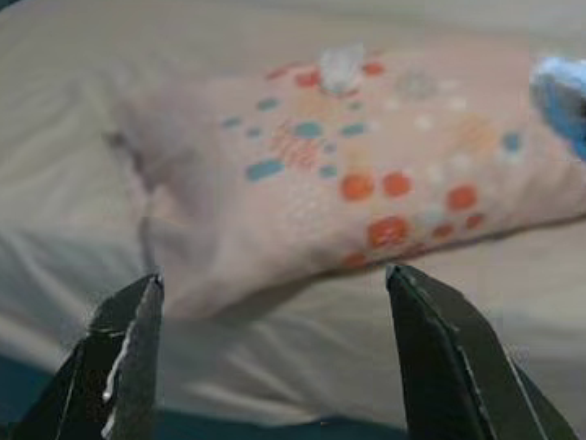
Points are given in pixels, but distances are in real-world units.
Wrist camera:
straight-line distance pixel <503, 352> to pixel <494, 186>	26.2 inches
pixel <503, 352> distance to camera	3.6 inches
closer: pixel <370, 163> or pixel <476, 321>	Pixel <476, 321>
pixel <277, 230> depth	24.7 inches
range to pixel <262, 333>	27.5 inches
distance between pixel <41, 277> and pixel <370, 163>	15.1 inches
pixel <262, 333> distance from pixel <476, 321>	24.1 inches
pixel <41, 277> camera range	28.5 inches
